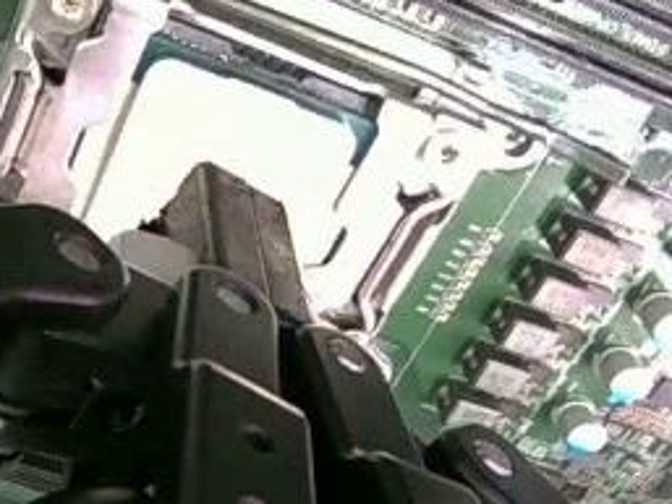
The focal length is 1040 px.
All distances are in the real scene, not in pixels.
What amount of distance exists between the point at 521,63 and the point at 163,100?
0.202 feet

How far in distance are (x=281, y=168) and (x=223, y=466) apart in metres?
0.103

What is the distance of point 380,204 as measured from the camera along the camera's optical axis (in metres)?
0.192

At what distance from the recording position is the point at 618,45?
0.612ft

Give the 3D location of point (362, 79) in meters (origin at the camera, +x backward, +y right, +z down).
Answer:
(-0.182, 0.004, -0.029)

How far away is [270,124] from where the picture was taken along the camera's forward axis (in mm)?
179

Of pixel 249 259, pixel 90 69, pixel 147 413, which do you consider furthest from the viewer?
pixel 90 69

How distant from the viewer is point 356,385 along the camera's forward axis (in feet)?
0.409

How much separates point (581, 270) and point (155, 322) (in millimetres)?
108

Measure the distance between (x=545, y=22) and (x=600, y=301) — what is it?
0.198ft

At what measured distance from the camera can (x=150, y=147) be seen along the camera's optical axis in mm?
179

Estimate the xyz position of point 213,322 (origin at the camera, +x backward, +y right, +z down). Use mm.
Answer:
(-114, -14, 8)

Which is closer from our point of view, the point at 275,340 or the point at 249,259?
the point at 275,340

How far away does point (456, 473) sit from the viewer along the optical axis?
0.123 meters

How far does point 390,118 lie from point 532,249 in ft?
0.141

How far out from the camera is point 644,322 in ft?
0.700

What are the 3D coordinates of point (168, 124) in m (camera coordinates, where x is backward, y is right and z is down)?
(-0.177, -0.029, -0.022)

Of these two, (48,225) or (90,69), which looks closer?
(48,225)

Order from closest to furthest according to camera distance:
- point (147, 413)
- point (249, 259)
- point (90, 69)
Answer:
point (147, 413)
point (249, 259)
point (90, 69)

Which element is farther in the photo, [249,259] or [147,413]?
[249,259]

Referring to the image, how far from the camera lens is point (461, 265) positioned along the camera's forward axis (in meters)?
0.208

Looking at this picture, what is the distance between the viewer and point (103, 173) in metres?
0.181

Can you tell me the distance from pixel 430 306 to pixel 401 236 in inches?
0.84
